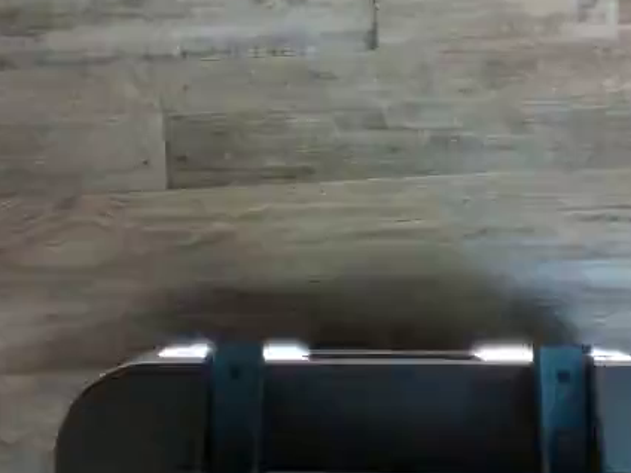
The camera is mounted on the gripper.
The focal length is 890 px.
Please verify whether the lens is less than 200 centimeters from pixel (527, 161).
yes
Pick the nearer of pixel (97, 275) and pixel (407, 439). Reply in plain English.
Pixel (407, 439), I think.
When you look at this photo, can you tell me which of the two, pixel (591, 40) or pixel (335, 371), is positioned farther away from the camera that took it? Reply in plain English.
Pixel (591, 40), by depth.
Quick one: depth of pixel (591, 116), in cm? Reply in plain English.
It's about 98.0 centimeters away.
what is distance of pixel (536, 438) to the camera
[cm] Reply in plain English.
Maybe 63.7 centimeters.
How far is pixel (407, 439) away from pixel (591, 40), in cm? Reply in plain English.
The distance is about 54.1 centimeters.
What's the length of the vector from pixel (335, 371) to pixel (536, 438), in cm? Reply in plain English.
I get 15.1 centimeters.
